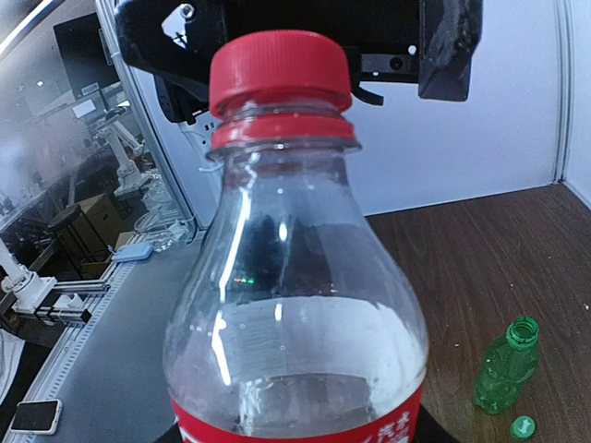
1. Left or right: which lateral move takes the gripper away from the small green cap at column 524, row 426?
left
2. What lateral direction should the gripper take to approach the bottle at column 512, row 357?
right
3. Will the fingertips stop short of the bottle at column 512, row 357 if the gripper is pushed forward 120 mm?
No.
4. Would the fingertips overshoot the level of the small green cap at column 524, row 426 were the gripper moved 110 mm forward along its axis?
Yes.
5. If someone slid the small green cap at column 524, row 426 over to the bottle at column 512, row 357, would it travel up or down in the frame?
up
